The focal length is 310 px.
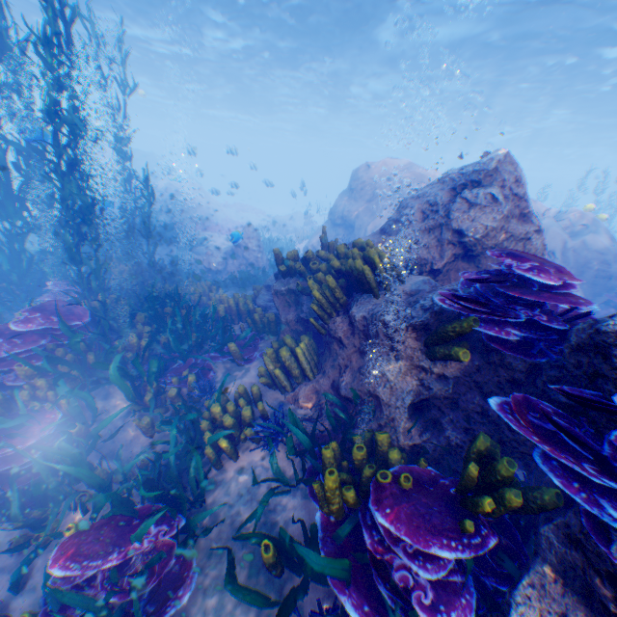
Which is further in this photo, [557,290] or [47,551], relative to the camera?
[47,551]

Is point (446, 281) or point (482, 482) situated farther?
point (446, 281)

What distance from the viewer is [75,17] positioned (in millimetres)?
5848

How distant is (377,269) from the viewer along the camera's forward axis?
425cm

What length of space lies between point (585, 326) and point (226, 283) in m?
11.0

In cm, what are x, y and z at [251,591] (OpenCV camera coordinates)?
(-50, 248, 270)

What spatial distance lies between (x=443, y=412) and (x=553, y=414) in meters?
1.22

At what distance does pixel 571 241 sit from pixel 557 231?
2.99 ft

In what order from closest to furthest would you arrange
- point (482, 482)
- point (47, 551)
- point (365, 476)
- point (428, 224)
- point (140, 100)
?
point (482, 482) → point (365, 476) → point (47, 551) → point (428, 224) → point (140, 100)

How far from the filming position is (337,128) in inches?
1764

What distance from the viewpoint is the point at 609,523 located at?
182 cm

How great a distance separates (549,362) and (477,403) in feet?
2.65

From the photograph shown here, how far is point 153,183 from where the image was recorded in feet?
82.9

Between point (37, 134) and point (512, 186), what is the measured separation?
31.6 feet

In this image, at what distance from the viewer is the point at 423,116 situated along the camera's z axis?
3391cm

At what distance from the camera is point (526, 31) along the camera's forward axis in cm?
1617

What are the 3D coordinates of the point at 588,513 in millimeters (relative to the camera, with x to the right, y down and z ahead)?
(1872, 1370, 2062)

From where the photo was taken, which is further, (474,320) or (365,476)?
(365,476)

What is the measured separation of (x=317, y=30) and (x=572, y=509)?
78.6 ft

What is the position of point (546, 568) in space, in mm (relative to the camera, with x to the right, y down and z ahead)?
(1736, 1898, 2254)

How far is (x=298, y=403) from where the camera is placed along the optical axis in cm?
477

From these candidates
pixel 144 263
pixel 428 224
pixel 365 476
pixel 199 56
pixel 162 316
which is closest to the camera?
pixel 365 476

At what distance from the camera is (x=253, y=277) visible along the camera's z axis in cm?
1198
